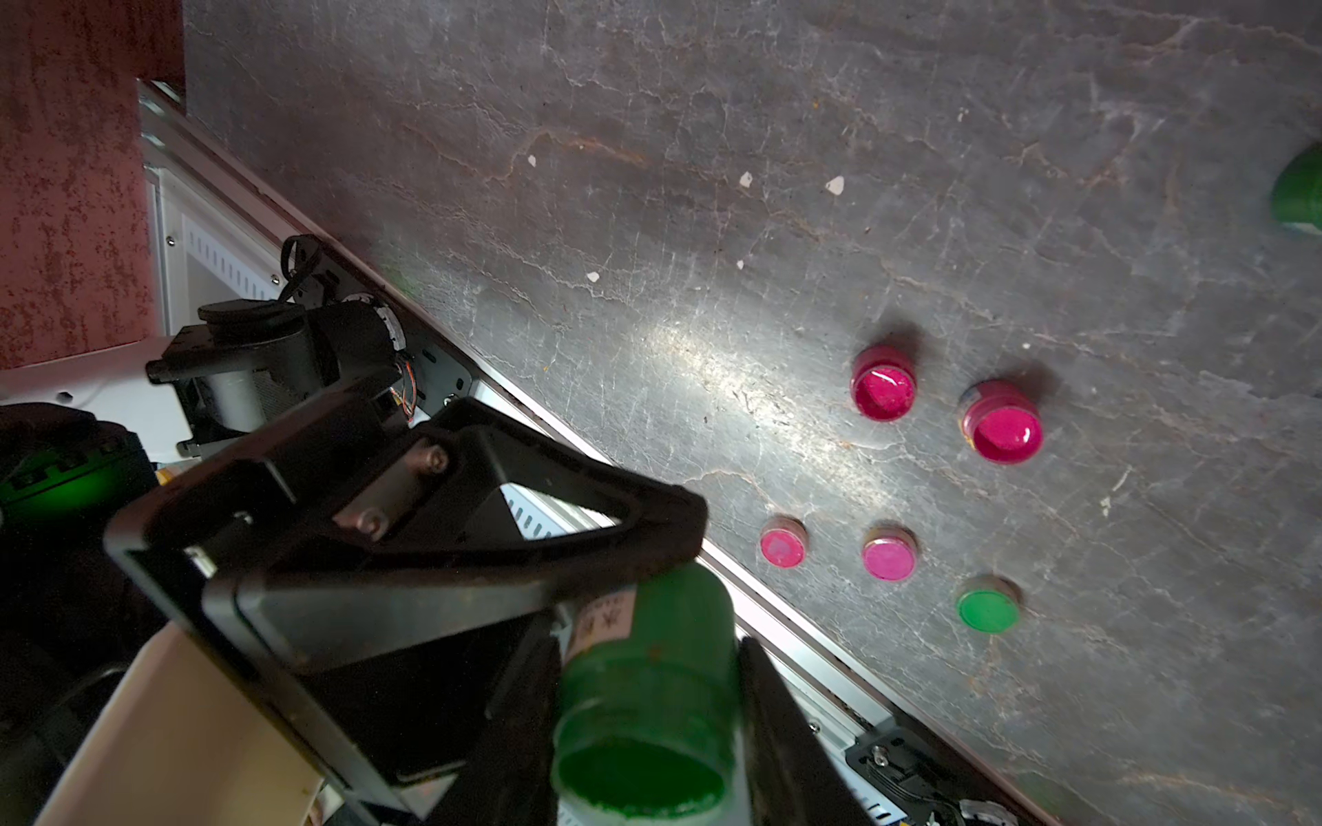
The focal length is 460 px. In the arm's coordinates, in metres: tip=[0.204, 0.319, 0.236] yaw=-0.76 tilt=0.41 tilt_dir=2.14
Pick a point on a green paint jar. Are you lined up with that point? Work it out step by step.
Green paint jar: at (644, 709)
Spot straight below the gripper: (655, 668)
Offset right in the picture ≈ 0.006 m (as if seen from straight overhead; perspective puts the point's pixel left of the landing spot)
Offset up in the picture ≈ 0.014 m (as if seen from straight overhead; perspective puts the point's pixel below the landing spot)
Picture right, in the arm's axes = (cos(yaw), sin(yaw)) = (cos(-0.76), sin(-0.76)) = (0.725, -0.689)
Picture up, in the arm's axes = (-sin(yaw), cos(yaw)) = (0.689, 0.725)
Move = offset right · picture right + offset up · picture up = 0.006 · (0.725, -0.689) + 0.014 · (0.689, 0.725) = (0.014, 0.006) m
Target = tip + move = (0.204, 0.319) + (0.014, 0.006) = (0.218, 0.325) m
Length of the move = √(0.014² + 0.006²) = 0.015 m
Lined up (within 0.02 m)? 0.015 < 0.02, so yes
